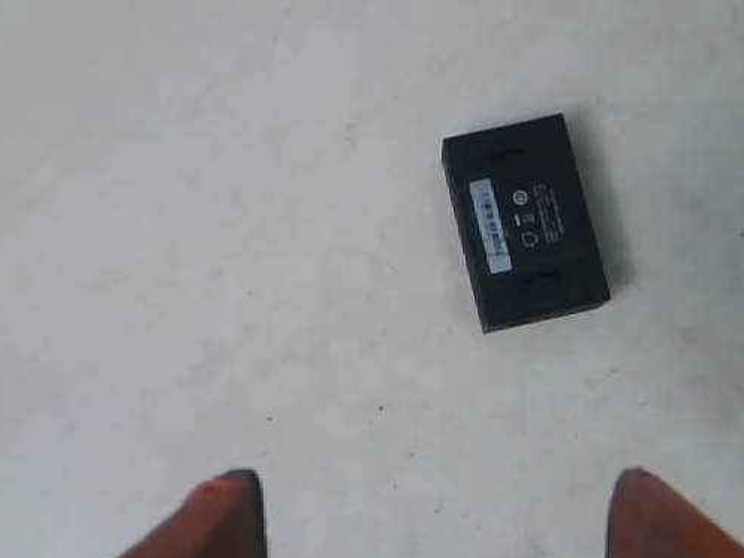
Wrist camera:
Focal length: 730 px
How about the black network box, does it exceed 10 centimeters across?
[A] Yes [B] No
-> [B]
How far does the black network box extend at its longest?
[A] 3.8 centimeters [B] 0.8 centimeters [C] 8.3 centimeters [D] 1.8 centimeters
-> [C]
